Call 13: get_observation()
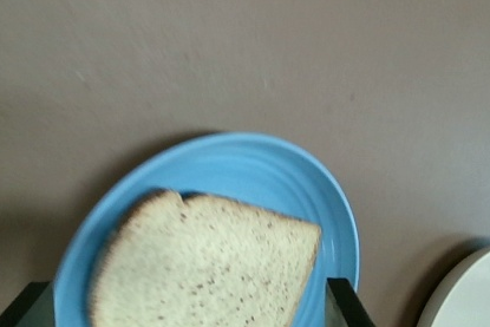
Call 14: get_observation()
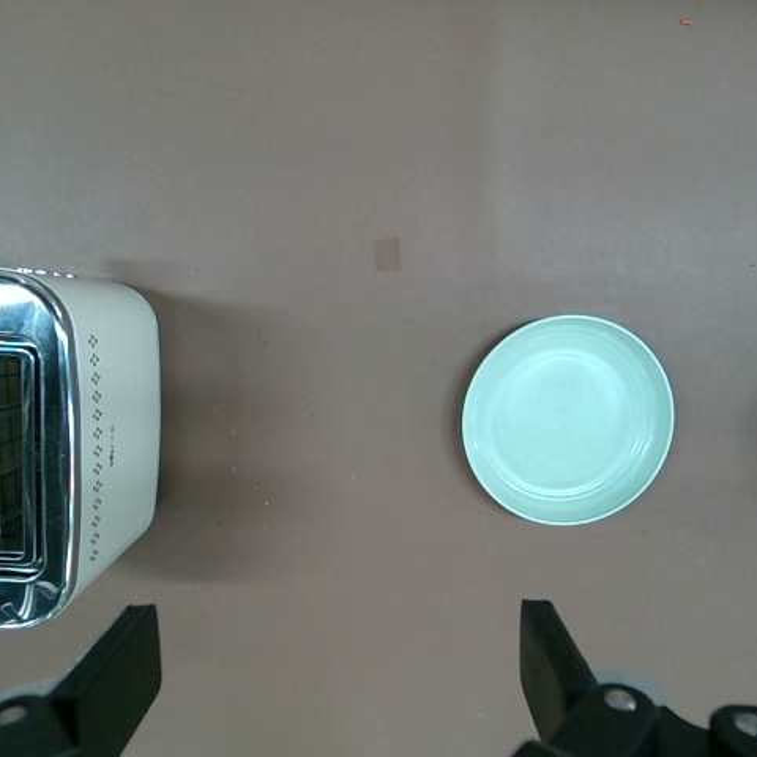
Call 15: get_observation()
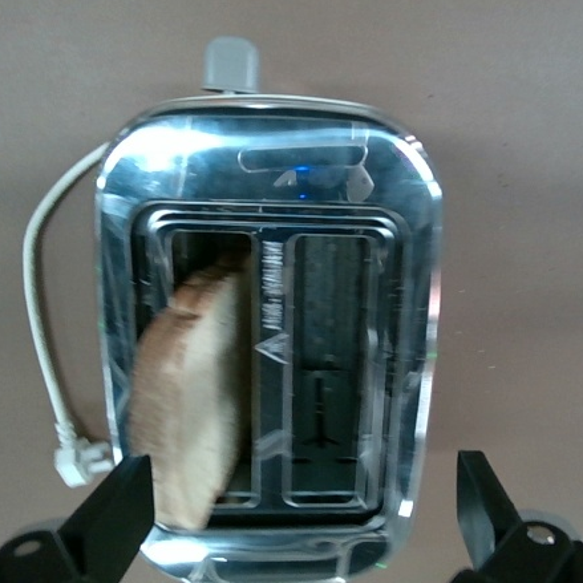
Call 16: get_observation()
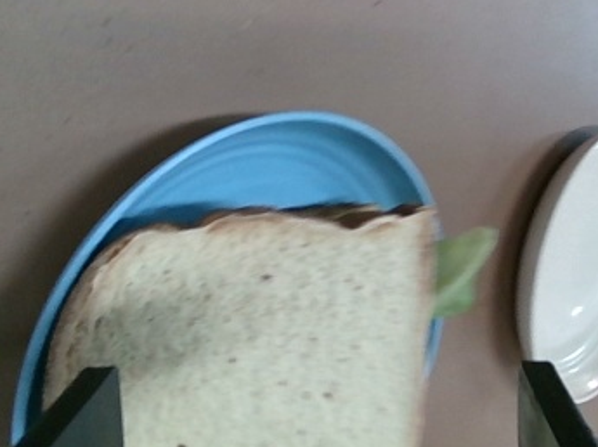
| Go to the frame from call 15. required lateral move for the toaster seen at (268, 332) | left |
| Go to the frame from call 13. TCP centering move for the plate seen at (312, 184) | right: 7.0cm and up: 0.6cm |
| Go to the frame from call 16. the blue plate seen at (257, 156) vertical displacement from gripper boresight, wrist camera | up: 4.1cm |
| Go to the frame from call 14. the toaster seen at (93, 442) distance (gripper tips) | 33.0cm |
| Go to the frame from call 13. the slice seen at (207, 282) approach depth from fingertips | 10.5cm |
